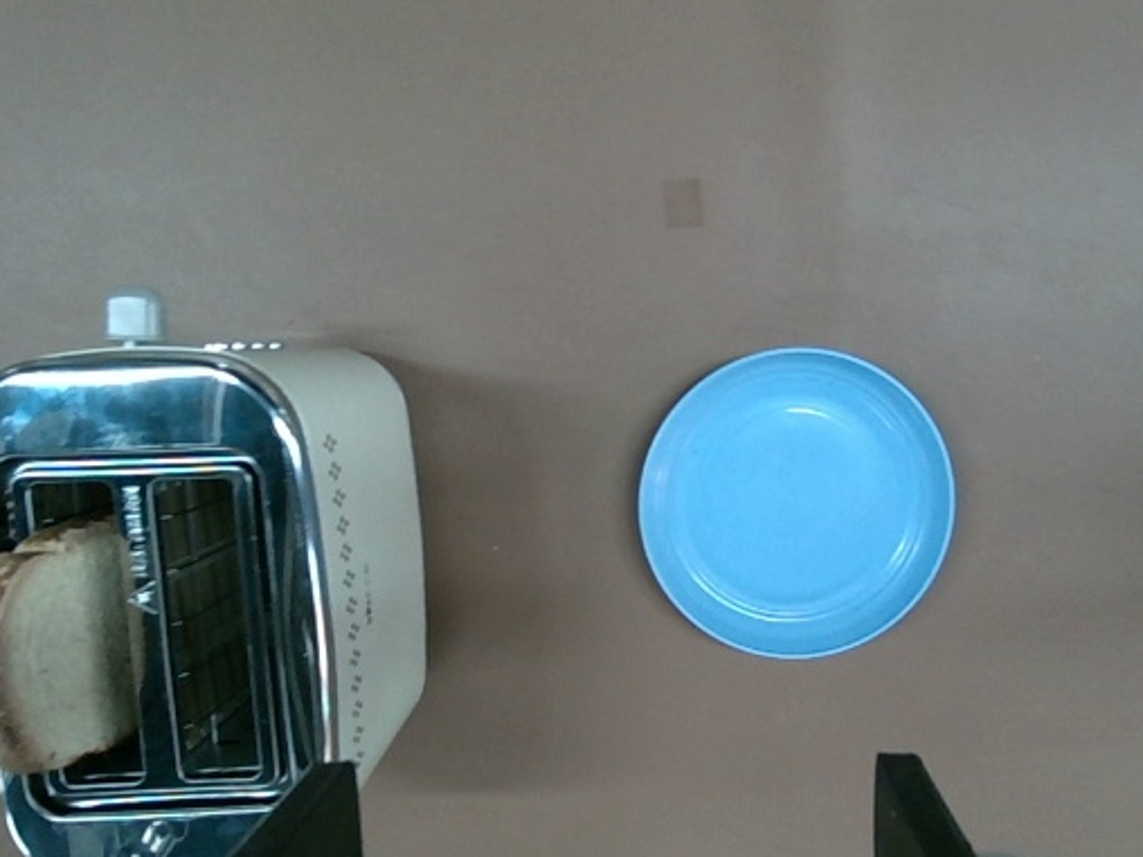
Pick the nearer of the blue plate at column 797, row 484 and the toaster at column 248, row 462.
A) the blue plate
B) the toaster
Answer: B
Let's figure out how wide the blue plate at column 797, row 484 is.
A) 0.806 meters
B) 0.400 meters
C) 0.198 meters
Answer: C
